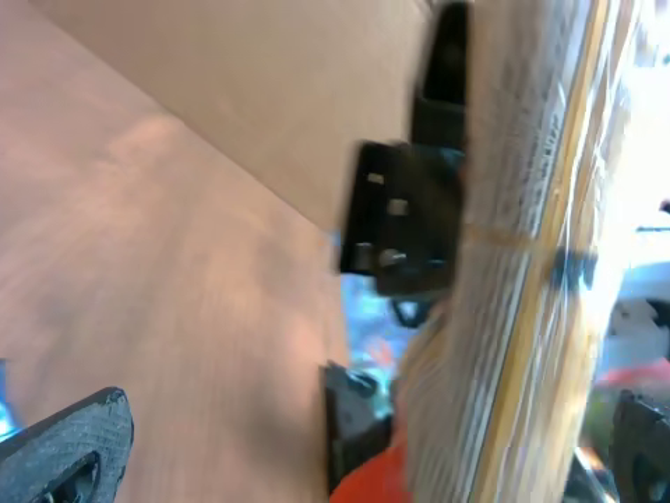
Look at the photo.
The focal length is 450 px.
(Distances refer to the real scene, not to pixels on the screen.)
The distance from the spot at column 116, row 48 to the spot at column 313, row 270 is 19 inches.
The estimated depth of the spot at column 327, row 320 from the camera is 28 inches.
Looking at the spot at column 141, row 200 and the spot at column 36, row 305, the camera sits closer to the spot at column 36, row 305.
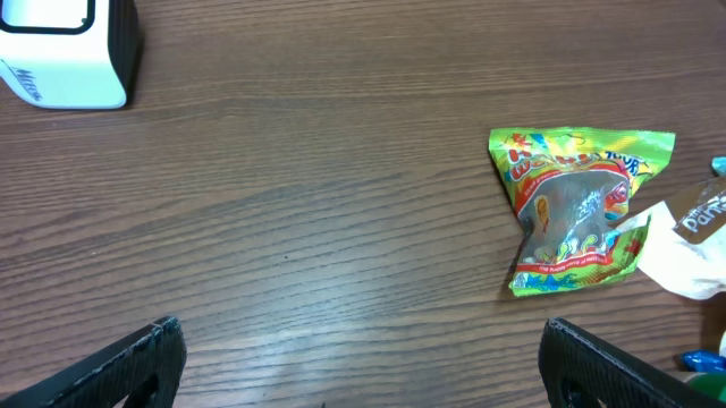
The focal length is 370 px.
The distance from the snack bag @ column 579, row 210 to the spot at column 19, row 317 is 16 inches.
The estimated depth of the snack bag @ column 579, row 210 from the camera is 10 inches.
Looking at the spot at column 705, row 141 and the spot at column 557, row 246, the camera sits closer to the spot at column 557, row 246.
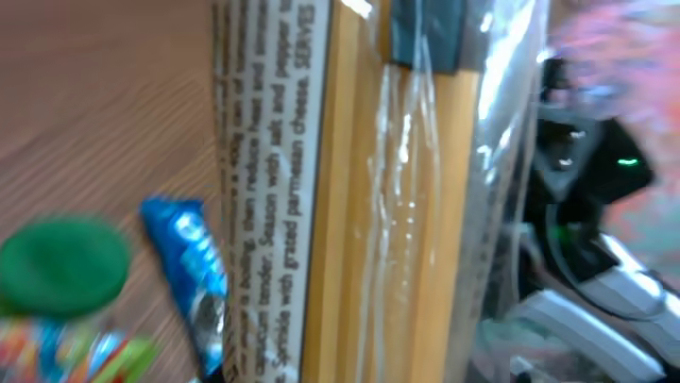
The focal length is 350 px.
The distance from the spot at column 64, row 181 to the spot at column 136, row 66 is 9 inches.
The estimated depth of the spot at column 137, row 254 from the camera is 12 inches.
Looking at the spot at column 16, row 27 and the spot at column 64, row 181, the camera sits closer to the spot at column 64, row 181.
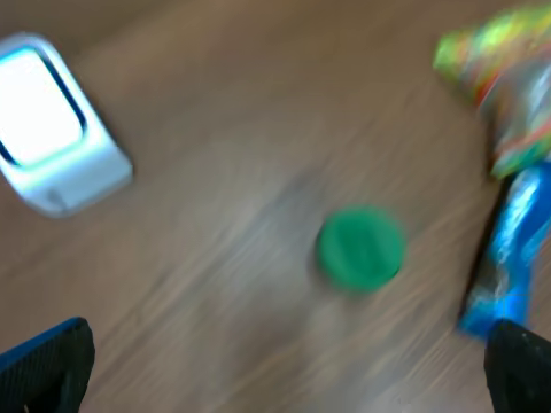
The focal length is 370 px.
The distance from the scanner @ column 30, row 115 to the spot at column 209, row 149 is 6 inches.
The estimated depth of the spot at column 473, row 321 from the camera is 13 inches.
Looking at the spot at column 209, row 149 and the scanner @ column 30, row 115, the camera sits closer to the scanner @ column 30, row 115.
